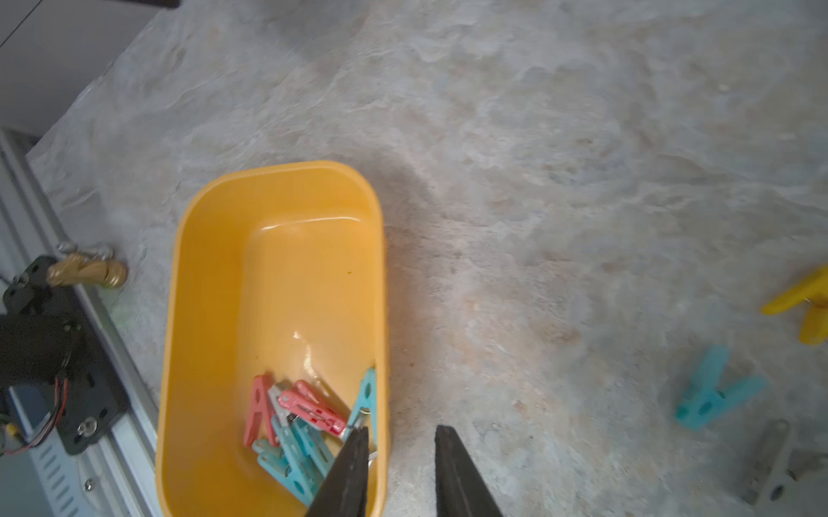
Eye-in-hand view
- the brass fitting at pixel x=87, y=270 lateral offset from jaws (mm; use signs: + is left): 316
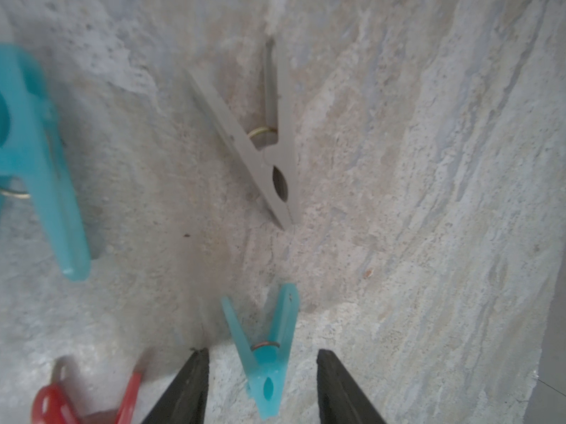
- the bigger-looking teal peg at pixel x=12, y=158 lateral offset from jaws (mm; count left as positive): 60
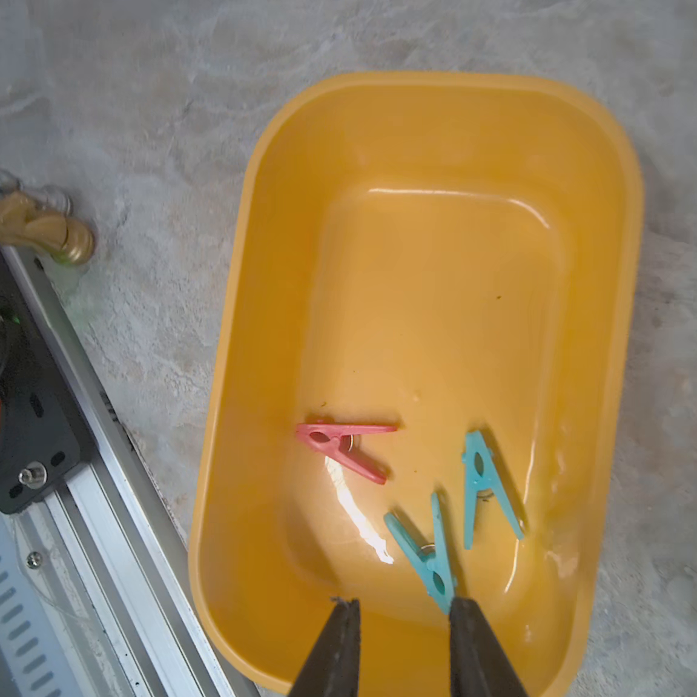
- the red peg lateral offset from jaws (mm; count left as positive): 35
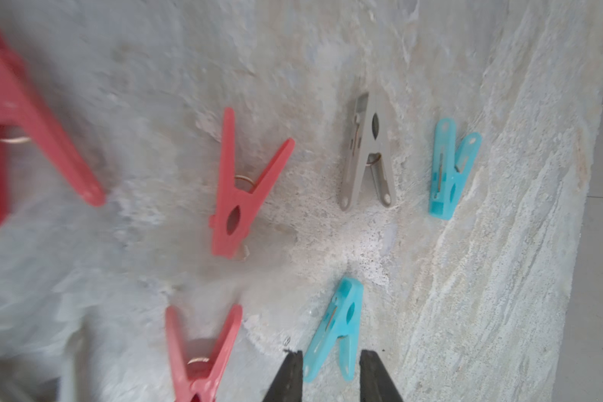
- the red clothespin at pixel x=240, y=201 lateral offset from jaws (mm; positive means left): 38
